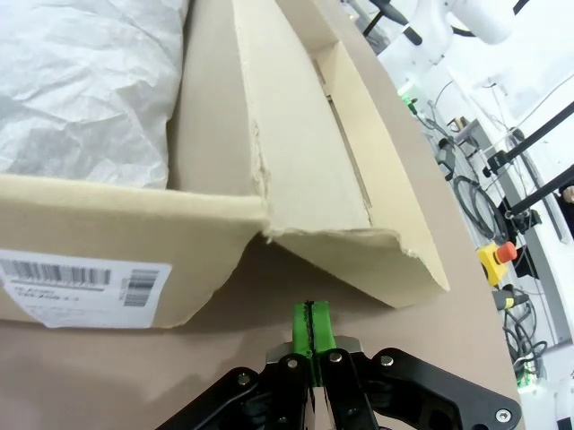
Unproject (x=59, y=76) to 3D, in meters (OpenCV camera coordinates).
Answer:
(-0.100, -0.066, 0.101)

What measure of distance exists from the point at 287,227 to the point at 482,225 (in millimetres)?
798

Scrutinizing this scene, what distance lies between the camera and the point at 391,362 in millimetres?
93

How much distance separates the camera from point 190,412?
0.250 ft

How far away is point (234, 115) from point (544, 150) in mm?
2389

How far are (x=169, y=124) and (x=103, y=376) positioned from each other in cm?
15.6

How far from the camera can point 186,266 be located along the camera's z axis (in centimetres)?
7.8

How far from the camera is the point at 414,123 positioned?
1.523 feet

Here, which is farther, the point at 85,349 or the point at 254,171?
the point at 85,349

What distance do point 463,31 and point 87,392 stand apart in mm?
937

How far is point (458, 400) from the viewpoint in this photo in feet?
0.231

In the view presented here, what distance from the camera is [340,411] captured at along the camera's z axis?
74 millimetres

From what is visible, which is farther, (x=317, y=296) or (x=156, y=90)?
(x=317, y=296)

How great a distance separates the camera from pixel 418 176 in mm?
381

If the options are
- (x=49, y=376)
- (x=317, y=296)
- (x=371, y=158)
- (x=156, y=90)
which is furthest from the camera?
(x=371, y=158)

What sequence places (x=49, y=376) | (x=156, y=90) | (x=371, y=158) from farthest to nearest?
(x=371, y=158) → (x=156, y=90) → (x=49, y=376)

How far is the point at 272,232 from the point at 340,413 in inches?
1.93

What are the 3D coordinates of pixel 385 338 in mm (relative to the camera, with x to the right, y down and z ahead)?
(69, 80, 231)

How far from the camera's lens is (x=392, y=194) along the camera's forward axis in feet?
0.928

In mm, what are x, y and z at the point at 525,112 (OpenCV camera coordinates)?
(738, -383, 799)

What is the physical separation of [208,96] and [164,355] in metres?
0.125

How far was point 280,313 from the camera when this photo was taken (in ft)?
0.641

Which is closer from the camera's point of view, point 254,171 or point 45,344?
point 254,171
